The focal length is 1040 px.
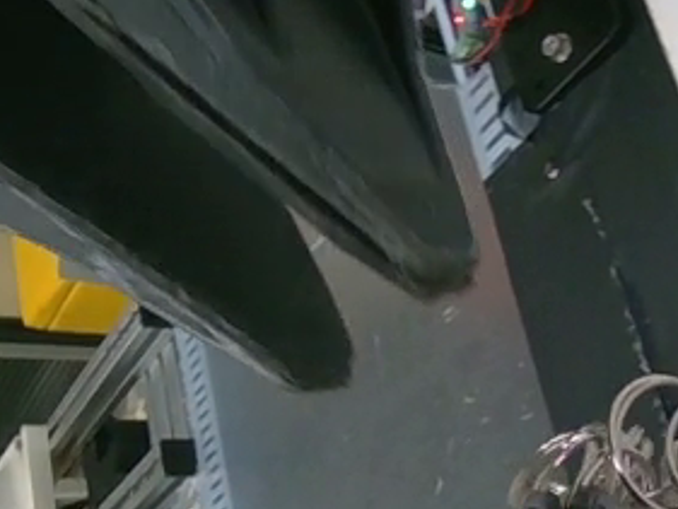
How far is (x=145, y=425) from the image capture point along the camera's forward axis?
0.911m

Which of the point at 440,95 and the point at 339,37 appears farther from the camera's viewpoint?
the point at 440,95

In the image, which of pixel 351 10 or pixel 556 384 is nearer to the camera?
pixel 351 10

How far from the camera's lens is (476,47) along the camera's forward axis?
538 millimetres

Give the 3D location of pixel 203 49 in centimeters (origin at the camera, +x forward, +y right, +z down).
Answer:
(13.4, -1.5, -2.4)

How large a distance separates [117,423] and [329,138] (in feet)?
2.768

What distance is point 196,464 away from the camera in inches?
31.62

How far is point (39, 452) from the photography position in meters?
1.034

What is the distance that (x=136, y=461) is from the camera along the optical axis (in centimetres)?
91.3

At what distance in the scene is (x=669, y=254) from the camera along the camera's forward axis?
0.416 m

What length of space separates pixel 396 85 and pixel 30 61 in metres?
0.050

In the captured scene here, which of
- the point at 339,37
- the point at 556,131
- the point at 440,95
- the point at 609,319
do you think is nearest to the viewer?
the point at 339,37

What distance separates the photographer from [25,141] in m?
0.152

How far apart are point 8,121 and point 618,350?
0.330m

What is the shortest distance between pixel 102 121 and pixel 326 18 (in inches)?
1.41

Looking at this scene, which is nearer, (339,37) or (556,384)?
(339,37)

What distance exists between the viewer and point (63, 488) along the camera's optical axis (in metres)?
1.031

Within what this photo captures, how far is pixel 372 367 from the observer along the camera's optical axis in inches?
23.80

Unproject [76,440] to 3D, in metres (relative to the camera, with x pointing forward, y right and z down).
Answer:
(1.017, -0.234, 0.174)

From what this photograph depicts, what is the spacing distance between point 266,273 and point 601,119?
328 millimetres

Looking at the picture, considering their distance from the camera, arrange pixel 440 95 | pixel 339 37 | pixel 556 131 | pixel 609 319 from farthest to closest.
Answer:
pixel 440 95 → pixel 556 131 → pixel 609 319 → pixel 339 37

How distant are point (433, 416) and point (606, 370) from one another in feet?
0.436

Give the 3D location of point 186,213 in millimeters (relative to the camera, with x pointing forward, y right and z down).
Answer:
(160, -21, -5)
